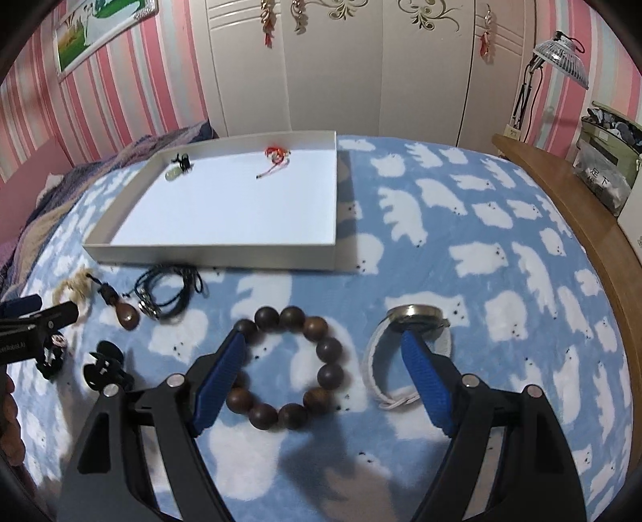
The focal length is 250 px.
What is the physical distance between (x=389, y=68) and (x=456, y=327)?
3.486 feet

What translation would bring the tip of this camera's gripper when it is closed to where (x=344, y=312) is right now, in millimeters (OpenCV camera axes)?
(17, 3, 67)

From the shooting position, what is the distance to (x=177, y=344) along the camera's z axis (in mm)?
176

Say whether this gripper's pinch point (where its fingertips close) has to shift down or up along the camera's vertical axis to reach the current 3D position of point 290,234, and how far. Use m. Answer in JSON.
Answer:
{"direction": "up", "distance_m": 0.067}

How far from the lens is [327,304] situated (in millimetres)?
202

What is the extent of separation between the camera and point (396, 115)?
936 millimetres

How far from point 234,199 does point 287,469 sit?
0.953 feet

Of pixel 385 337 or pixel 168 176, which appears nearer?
pixel 385 337

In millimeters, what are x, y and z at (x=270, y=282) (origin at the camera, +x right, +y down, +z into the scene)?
(-45, 16, 217)

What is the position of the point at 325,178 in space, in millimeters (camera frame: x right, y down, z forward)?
(5, -113, 313)

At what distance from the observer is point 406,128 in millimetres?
978

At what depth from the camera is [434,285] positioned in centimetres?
20.9

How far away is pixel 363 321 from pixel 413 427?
0.092 metres

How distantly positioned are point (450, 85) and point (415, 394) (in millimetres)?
1190

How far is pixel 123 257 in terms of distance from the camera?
0.220 metres

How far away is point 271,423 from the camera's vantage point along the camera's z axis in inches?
5.25

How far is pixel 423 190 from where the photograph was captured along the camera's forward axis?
0.295 meters

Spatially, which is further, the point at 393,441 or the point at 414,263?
the point at 414,263

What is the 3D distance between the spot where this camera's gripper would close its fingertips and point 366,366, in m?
0.047

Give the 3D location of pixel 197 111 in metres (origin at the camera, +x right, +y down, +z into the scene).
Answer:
(-0.908, -1.117, 1.382)

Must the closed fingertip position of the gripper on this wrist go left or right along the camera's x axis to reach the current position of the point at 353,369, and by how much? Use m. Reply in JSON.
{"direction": "right", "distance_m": 0.022}

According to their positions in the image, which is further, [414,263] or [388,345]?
[414,263]

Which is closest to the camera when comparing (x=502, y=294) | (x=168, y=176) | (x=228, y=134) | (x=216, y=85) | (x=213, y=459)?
(x=213, y=459)

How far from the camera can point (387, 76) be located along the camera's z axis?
795mm

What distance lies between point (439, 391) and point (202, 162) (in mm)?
443

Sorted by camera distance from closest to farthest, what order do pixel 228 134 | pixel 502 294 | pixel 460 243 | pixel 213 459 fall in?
pixel 213 459 → pixel 502 294 → pixel 460 243 → pixel 228 134

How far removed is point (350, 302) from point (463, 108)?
1.174 metres
